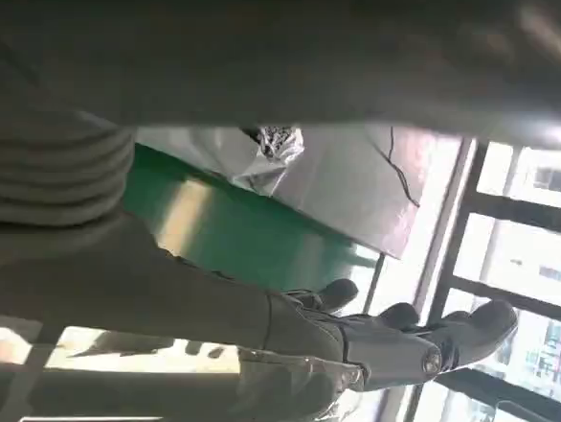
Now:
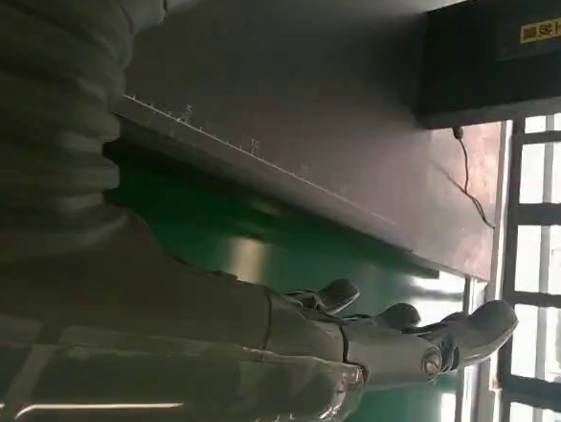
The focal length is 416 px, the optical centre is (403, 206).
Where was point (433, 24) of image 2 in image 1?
out of view
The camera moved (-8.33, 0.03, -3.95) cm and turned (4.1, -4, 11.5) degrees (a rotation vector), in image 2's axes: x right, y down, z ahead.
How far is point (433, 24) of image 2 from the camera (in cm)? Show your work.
Match in image 1: out of view, so can't triangulate
Depth ≈ 50.5 cm
